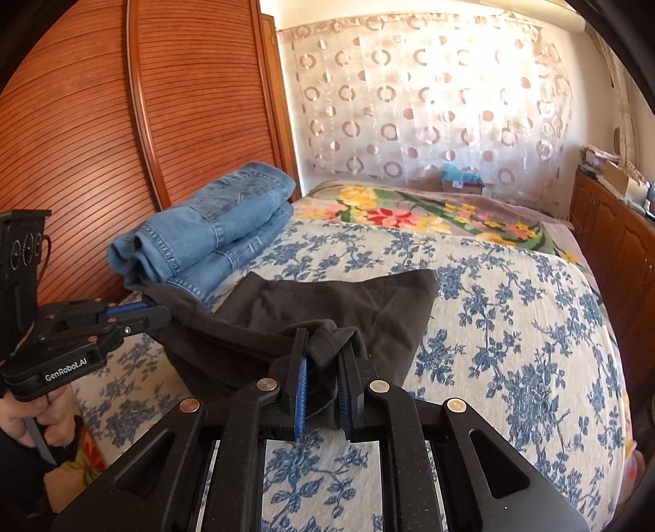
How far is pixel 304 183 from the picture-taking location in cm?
233.4

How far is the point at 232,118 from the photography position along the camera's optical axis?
917 mm

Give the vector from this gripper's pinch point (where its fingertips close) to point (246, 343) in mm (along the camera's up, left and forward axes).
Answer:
(-5, 44, 8)

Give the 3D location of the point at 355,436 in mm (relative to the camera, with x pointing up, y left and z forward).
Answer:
(-50, -11, 64)

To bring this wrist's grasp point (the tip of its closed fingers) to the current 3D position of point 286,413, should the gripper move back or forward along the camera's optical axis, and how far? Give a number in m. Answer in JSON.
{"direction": "back", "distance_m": 0.060}

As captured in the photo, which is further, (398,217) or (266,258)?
(398,217)

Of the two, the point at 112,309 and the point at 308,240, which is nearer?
the point at 112,309

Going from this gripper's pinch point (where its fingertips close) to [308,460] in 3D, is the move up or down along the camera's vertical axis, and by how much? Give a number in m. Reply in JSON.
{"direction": "down", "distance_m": 0.096}

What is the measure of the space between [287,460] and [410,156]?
2.044m

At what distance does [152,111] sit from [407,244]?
898mm

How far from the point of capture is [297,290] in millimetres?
278

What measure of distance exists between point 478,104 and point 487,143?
0.301 m

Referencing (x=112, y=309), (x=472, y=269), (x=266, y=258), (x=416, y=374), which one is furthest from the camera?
(x=266, y=258)

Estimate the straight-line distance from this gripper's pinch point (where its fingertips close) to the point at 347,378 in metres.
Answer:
0.047

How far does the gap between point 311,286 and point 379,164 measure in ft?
6.303

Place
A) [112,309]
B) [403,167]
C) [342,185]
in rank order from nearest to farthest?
[112,309], [342,185], [403,167]

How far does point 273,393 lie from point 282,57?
251.5 cm

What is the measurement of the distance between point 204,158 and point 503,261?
1013 mm

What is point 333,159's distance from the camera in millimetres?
2067

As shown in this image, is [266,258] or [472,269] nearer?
[472,269]

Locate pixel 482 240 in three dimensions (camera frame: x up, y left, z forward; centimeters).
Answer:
(12.1, -62.5, 82.9)

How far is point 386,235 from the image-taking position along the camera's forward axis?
0.376 m

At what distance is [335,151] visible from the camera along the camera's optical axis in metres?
2.013

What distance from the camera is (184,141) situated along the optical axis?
0.750m

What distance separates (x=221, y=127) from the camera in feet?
2.892

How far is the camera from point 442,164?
1661 millimetres

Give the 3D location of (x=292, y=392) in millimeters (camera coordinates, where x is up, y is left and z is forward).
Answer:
(-40, 9, 76)
